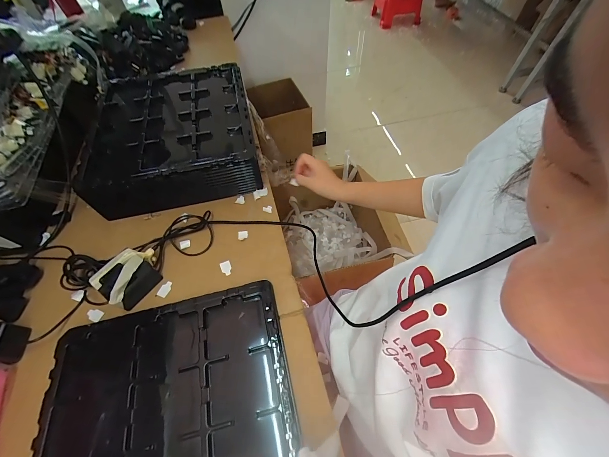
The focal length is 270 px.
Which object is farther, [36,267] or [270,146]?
[270,146]

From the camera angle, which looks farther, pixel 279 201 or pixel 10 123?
pixel 279 201

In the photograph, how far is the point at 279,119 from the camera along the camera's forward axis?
1135mm

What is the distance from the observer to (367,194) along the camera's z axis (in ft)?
1.774

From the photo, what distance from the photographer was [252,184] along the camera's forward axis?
56.8 cm

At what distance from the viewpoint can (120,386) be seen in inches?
20.35

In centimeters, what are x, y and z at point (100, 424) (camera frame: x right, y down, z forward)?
(-35.8, 34.2, 46.5)

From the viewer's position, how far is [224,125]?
2.069 feet

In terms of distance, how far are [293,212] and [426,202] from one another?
0.719 m

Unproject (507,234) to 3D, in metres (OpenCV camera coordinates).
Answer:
(0.162, 0.005, 0.212)

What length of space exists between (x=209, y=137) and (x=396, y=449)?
24.17 inches

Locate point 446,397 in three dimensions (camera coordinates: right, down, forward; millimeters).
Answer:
(129, 153, 241)

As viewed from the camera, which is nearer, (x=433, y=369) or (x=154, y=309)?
(x=433, y=369)

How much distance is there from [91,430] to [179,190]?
1.451 ft

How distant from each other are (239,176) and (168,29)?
768 millimetres

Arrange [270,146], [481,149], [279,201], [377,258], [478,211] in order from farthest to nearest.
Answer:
[279,201]
[270,146]
[377,258]
[481,149]
[478,211]

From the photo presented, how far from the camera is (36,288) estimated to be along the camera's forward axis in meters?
0.471

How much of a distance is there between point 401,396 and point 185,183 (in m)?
0.500

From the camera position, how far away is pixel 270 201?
0.565m

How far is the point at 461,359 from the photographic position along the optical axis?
23.6 centimetres

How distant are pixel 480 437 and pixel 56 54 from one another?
3.108ft

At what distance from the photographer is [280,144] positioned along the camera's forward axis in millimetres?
1307

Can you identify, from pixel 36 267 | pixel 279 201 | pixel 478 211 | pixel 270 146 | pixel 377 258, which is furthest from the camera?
pixel 279 201
